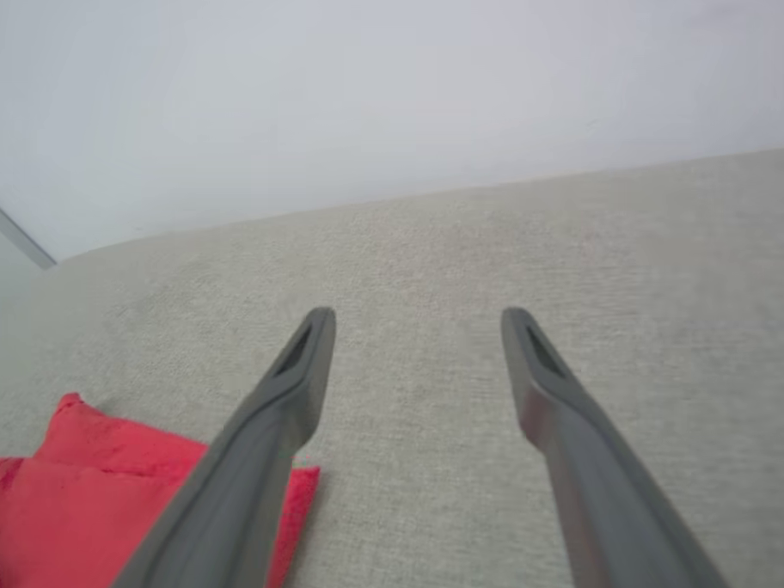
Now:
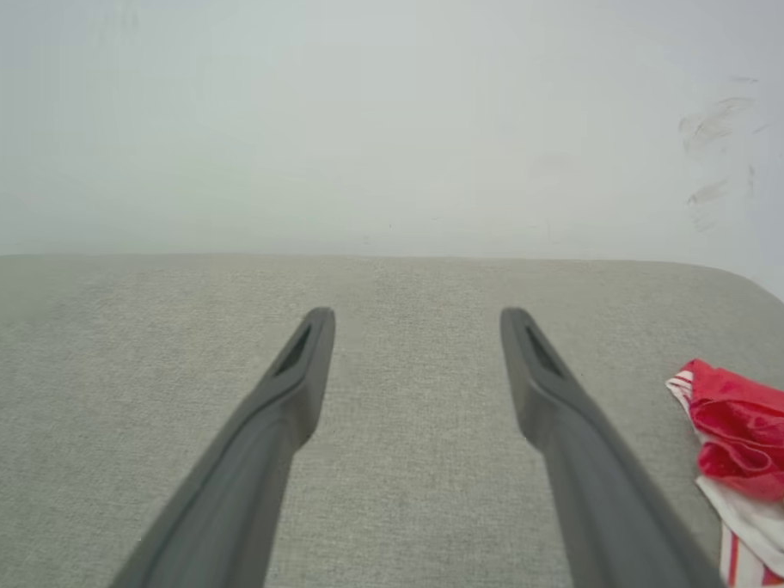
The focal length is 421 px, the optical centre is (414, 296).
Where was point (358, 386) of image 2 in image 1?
[487, 362]
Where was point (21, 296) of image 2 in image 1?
[131, 281]
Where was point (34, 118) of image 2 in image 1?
[118, 100]
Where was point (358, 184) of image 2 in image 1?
[452, 102]
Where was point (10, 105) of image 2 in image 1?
[95, 91]
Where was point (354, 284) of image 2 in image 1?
[463, 225]
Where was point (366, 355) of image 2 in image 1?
[492, 318]
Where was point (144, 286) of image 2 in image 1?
[239, 257]
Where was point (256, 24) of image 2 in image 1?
out of view
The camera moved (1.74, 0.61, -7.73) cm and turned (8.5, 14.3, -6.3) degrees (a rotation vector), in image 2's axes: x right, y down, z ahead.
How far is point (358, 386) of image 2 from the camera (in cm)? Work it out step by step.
Same point in image 1: (487, 362)
Lens distortion: small
With the camera's turn undone = (487, 362) rotated by (-8.5, -14.3, 6.3) degrees = (370, 429)
Shift in y = 429 - 386 = 43 px
Pixels from centre = 429 - 296 = 133 px
Depth = (focal length · move down - pixels from centre · move ahead) / shift = (421 · 0.61 - 133 · (-7.73)) / 43 = (256.81 - (-1028.09)) / 43 = 1284.9 / 43 = 29.9 cm
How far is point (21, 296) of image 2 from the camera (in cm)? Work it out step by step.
Same point in image 1: (131, 281)
Lens distortion: too large to triangulate
Estimated depth ≈ 43.6 cm
